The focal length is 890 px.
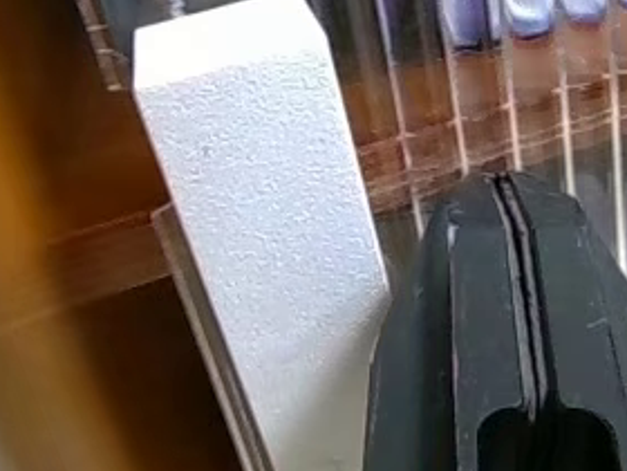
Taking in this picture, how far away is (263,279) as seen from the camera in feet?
0.313

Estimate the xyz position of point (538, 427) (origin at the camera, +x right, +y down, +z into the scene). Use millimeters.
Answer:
(19, 16, 76)

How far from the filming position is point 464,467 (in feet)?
0.234

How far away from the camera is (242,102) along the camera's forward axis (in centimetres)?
9.0

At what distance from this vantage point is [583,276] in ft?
0.275

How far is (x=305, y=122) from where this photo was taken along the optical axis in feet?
0.305

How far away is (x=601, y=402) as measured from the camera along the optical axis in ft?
0.234

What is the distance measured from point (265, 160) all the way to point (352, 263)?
0.047 feet

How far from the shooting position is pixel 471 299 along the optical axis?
3.11 inches

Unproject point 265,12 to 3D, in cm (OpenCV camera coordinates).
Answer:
(-0.5, -2.6, 10.2)

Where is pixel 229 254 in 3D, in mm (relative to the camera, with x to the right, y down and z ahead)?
(-9, 2, 95)

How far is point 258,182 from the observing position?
93 millimetres

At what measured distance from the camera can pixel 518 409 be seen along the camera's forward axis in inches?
2.93
